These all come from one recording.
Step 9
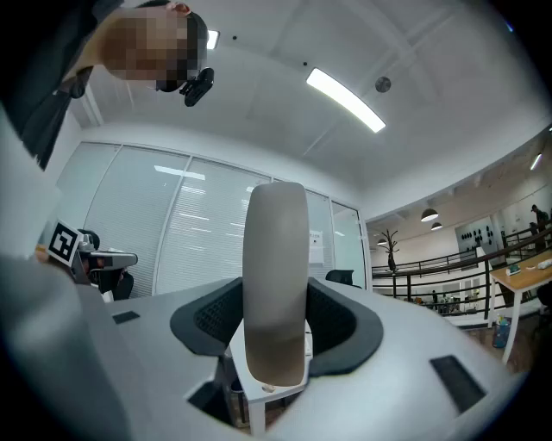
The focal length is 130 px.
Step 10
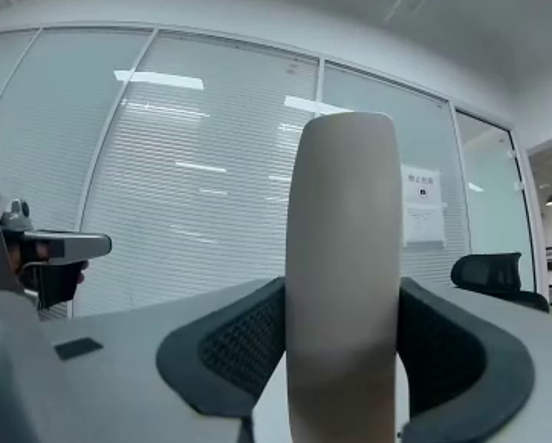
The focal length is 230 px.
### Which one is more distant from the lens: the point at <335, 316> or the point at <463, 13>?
point at <463, 13>

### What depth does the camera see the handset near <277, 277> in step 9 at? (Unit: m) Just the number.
0.09

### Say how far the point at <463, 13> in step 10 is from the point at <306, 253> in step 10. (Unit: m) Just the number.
2.79

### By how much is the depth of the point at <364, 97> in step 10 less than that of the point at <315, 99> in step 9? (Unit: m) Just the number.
0.41

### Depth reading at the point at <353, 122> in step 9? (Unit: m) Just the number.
1.82

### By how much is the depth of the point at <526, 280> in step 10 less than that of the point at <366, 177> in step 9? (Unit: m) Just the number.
1.32

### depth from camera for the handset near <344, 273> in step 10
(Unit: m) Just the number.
0.09

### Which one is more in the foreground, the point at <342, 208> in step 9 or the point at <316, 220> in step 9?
point at <316, 220> in step 9

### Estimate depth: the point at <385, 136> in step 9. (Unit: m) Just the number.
1.87

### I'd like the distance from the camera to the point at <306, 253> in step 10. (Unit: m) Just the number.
0.09

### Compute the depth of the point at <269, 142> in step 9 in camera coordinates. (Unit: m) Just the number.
1.98

